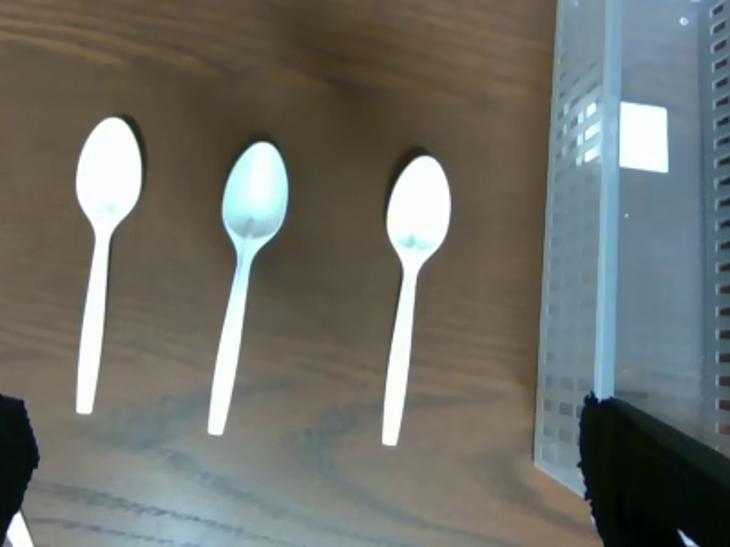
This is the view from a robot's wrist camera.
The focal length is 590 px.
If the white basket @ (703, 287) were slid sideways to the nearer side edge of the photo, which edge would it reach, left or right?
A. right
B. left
A
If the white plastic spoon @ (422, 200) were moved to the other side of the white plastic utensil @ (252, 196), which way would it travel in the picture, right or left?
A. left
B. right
A
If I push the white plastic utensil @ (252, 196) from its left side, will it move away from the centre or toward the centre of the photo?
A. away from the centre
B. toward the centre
B
